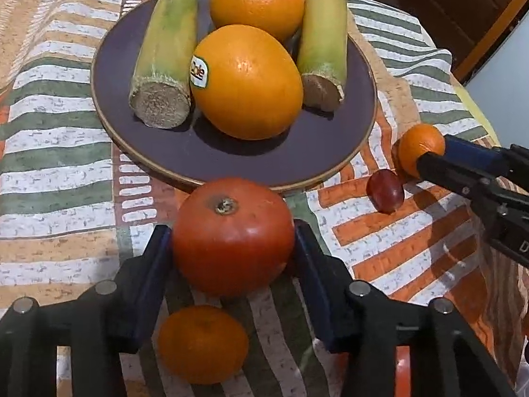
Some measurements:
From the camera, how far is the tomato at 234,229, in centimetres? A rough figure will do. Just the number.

10

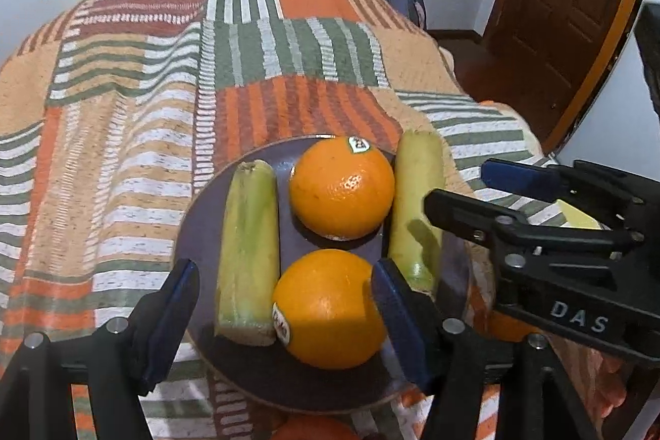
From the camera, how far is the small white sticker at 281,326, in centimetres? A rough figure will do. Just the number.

13

